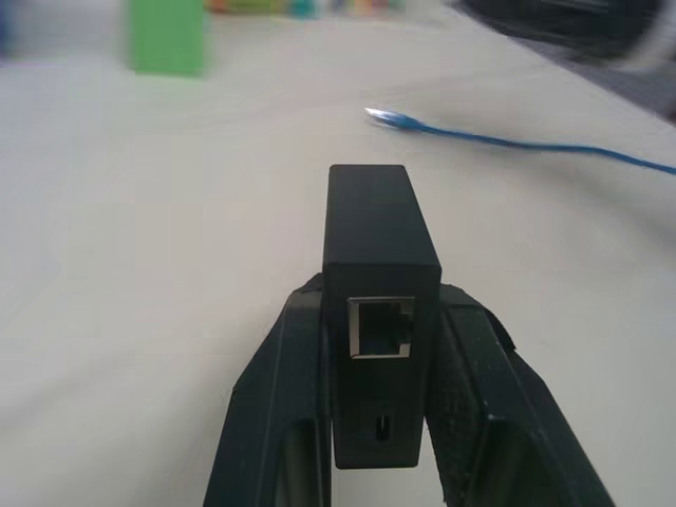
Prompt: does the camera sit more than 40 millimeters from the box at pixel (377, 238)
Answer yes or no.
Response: yes

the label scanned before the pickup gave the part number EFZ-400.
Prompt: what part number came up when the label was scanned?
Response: the scanned part number was EFZ-400.

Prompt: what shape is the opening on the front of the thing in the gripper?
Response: it's roughly square, with a metal rim around it.

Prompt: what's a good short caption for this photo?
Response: gripper holding a black ethernet adapter

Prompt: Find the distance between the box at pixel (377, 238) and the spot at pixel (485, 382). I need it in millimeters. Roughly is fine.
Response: 30 millimeters

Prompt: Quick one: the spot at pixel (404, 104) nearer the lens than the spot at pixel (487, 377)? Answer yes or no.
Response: no

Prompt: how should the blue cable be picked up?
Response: gently, near the plug end, without bending it sharply

